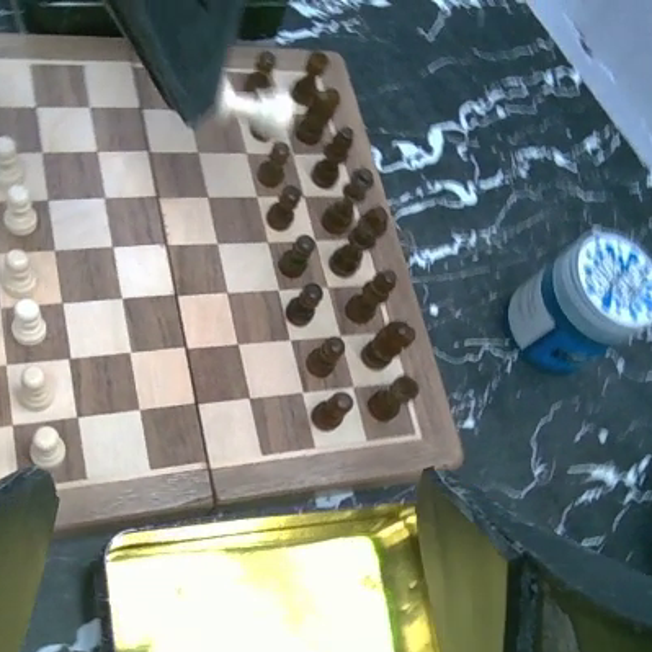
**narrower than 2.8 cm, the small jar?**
No.

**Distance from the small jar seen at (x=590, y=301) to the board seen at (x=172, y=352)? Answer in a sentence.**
The board seen at (x=172, y=352) and the small jar seen at (x=590, y=301) sit about 23.5 cm from each other.

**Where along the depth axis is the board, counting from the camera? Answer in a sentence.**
The z-distance from the camera to the board is 36.4 cm.

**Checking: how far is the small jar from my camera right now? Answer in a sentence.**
Seen from the camera, the small jar lies at a depth of 39.7 cm.

